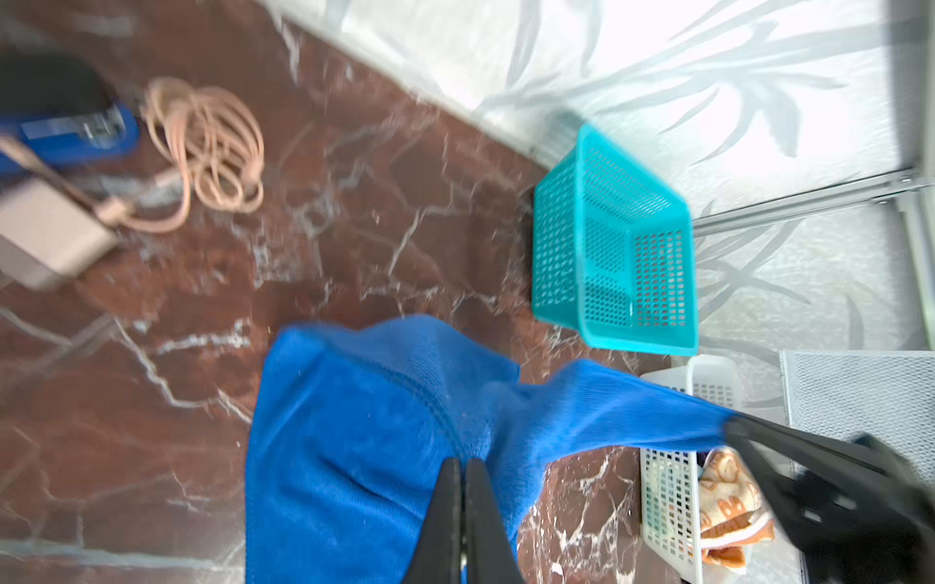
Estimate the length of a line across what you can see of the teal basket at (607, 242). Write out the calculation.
Physical size ~ 25.9 cm
Edge pixels: (615, 145), (615, 350)
Size in pixels = 350 - 145 = 205 px
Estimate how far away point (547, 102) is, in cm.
45.5
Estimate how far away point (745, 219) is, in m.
0.698
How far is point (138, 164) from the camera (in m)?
0.236
